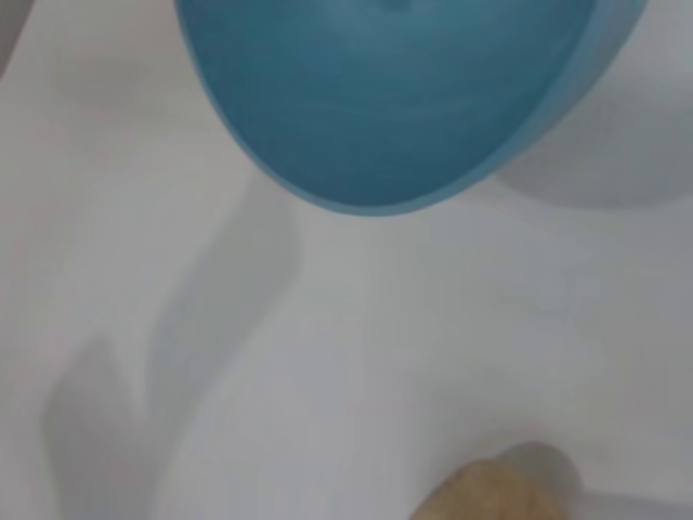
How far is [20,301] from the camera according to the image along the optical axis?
47.2 cm

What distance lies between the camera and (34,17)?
0.599 m

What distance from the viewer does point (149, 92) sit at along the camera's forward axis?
450mm

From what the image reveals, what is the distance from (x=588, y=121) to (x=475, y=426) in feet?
0.413

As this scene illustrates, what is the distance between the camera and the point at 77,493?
1.243ft

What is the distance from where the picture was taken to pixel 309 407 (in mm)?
298

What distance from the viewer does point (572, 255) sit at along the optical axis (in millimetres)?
248

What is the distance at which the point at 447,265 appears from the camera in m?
0.276

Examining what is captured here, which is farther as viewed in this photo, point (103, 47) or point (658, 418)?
point (103, 47)

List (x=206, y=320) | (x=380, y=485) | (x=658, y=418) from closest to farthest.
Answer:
(x=658, y=418)
(x=380, y=485)
(x=206, y=320)

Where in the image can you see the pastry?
(493, 493)

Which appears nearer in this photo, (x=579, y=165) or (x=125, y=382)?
(x=579, y=165)

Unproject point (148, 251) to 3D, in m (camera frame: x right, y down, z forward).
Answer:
(-0.124, -0.006, 0.400)

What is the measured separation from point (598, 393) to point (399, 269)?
0.323 ft

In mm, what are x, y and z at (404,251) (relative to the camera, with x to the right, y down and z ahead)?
(23, -4, 291)

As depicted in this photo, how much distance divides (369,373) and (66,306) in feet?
0.813

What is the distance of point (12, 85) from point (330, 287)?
43.5 cm

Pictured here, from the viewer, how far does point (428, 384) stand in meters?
0.267
